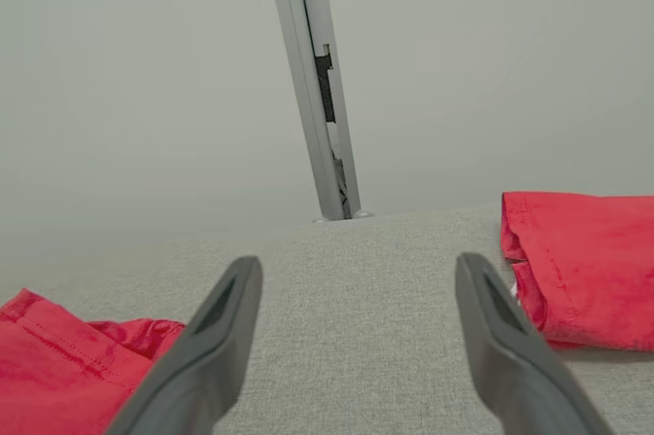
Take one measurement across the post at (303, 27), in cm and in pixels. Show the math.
True size: about 7.0 cm
Opposite edges: (282, 31), (332, 22)
Size in the image = sqrt((332 - 282)^2 + (31 - 22)^2) = 51 px
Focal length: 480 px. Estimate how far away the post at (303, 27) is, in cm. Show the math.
Distance = focal length * true size / size in the image = 480 * 7.0 / 51 = 65.9 cm
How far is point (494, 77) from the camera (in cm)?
67.7
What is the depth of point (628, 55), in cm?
65.2
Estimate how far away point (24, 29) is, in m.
0.669
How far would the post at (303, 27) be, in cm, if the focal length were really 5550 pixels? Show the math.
Distance = focal length * true size / size in the image = 5550 * 7.0 / 51 = 761.8 cm
